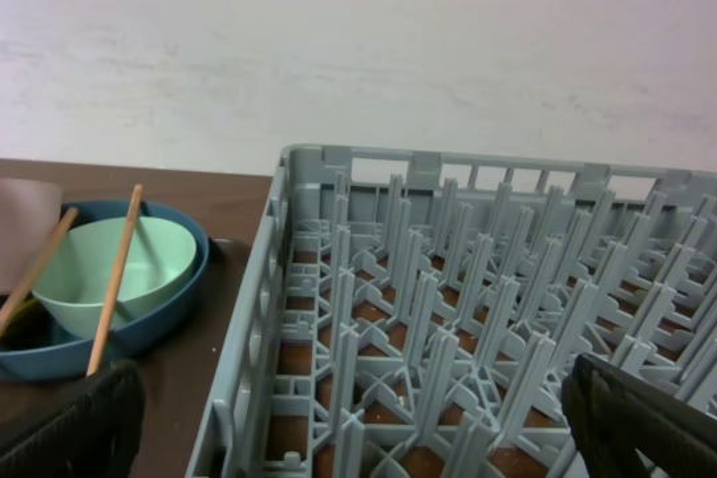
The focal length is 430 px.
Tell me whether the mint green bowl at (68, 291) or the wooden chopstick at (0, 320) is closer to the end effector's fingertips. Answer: the wooden chopstick
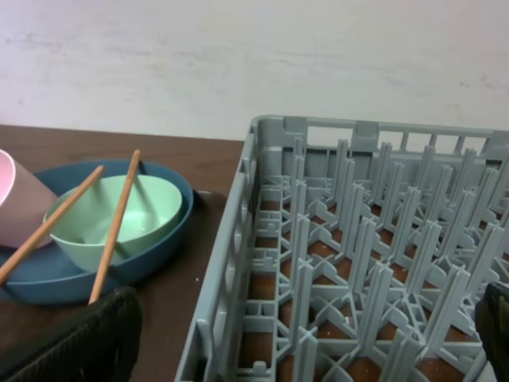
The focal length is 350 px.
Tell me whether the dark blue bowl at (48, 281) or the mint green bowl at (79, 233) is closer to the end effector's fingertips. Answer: the dark blue bowl
